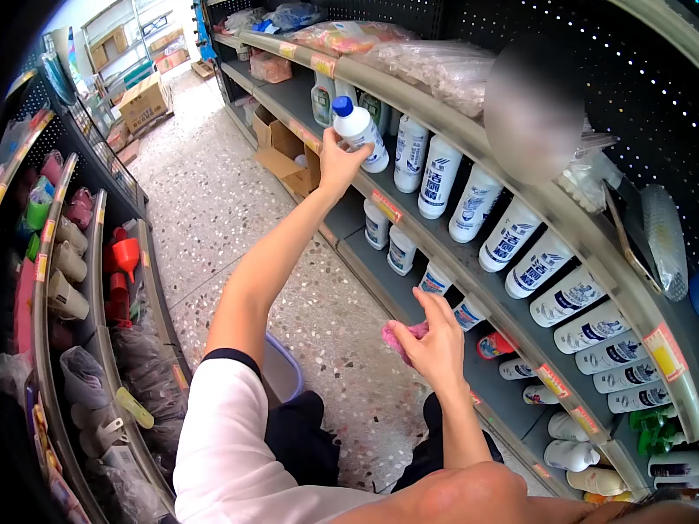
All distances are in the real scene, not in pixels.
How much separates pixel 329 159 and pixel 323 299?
623 mm

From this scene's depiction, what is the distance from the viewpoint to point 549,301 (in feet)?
1.237

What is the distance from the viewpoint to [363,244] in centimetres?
92.2

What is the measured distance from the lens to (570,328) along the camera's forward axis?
1.169 feet

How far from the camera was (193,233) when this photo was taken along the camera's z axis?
45.02 inches

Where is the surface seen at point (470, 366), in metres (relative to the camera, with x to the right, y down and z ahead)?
(0.352, 0.311, 0.694)

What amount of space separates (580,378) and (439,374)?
39.0 cm

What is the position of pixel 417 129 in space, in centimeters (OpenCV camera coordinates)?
(11.9, -24.5, 44.2)

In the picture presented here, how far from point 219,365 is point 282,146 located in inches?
34.76

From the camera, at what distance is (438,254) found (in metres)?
0.517

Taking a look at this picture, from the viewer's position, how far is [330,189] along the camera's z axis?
42.1 cm

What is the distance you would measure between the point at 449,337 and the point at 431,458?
26.2 centimetres

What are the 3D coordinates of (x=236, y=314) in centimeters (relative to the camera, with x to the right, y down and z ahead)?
(-13.8, 6.3, 30.1)

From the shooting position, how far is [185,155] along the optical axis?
4.854 feet

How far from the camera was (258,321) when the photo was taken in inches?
12.45

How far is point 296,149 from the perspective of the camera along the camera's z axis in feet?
3.010

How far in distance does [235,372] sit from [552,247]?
430mm

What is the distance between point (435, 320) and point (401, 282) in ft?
1.815
